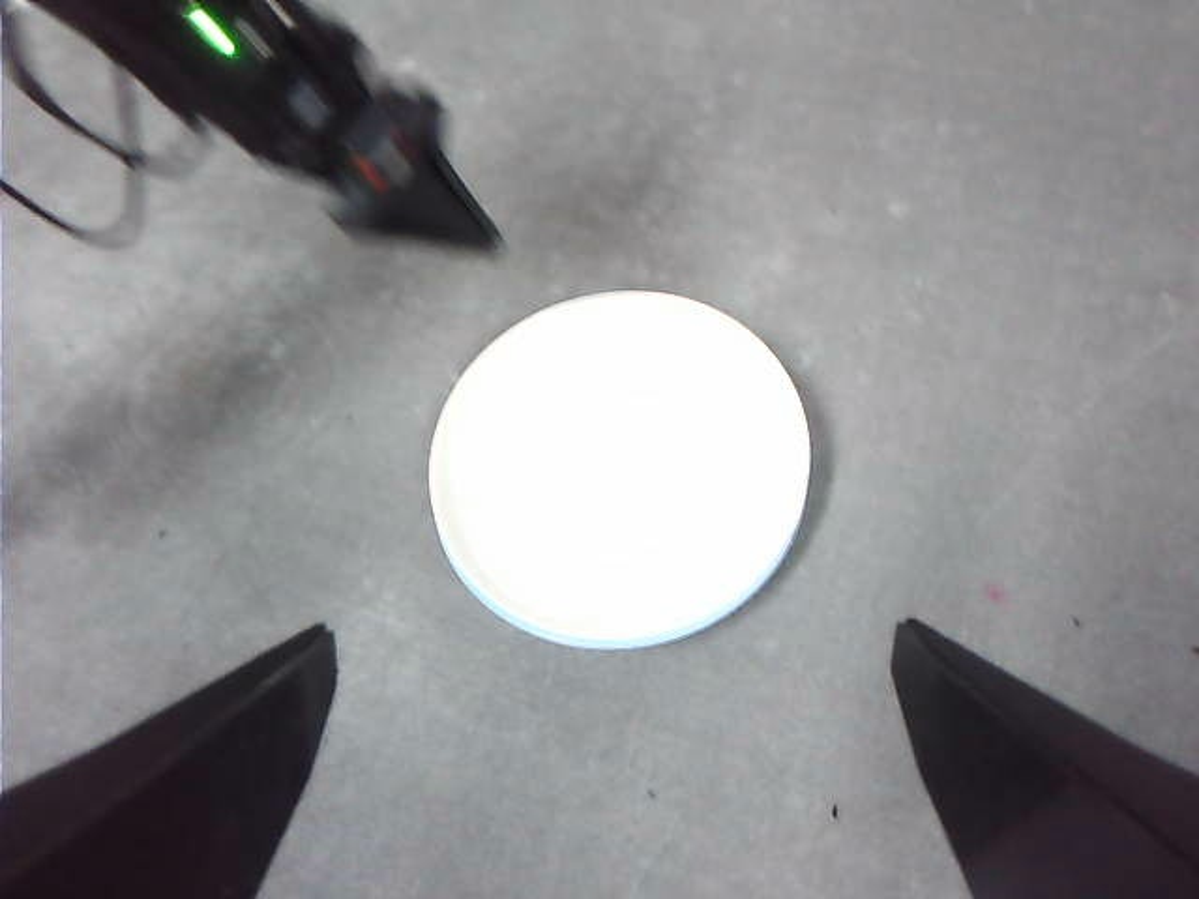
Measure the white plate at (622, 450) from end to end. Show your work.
Real size ≈ 20.6 cm
Edges: (429, 470), (808, 470)
Size in pixels = 808 - 429 = 379 px
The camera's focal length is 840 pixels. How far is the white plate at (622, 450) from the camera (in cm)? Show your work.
Depth = focal length · real size / size in pixels = 840 · 20.6 / 379 = 45.7 cm
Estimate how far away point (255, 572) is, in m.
0.47
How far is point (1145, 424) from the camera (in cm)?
45.8
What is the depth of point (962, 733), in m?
0.10
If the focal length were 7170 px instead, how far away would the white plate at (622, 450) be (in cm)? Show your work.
Depth = focal length · real size / size in pixels = 7170 · 20.6 / 379 = 389.7 cm
